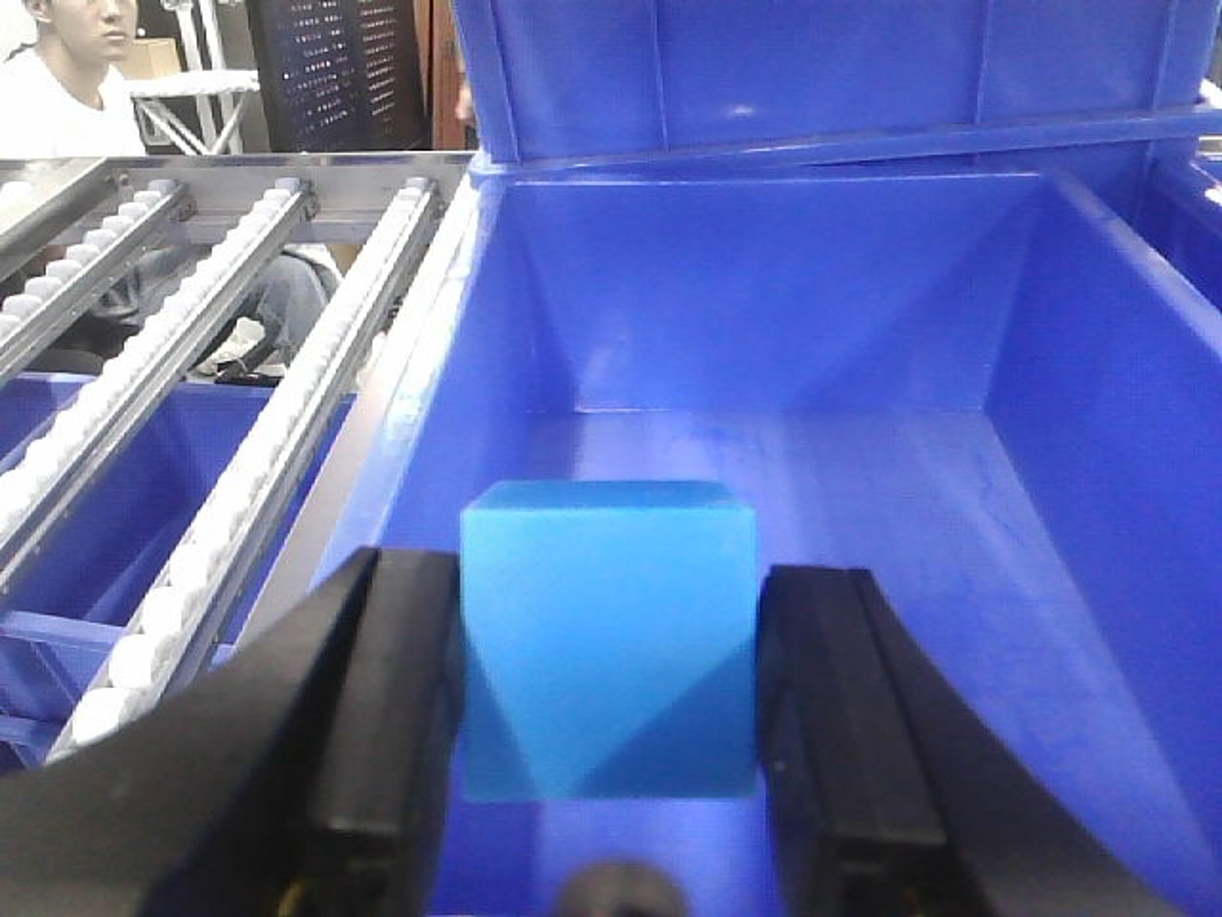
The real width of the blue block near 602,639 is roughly 33mm.
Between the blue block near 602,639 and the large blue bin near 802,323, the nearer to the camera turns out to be the blue block.
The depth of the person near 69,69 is 1749mm.
